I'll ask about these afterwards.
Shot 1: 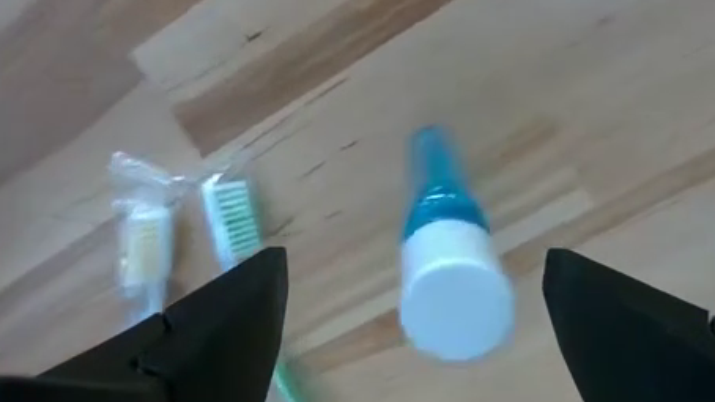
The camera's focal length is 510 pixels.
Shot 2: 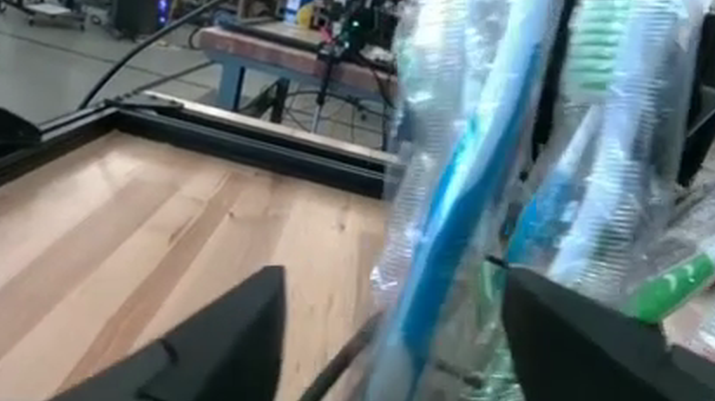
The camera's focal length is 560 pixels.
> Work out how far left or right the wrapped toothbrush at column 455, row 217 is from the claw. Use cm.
Right 1 cm
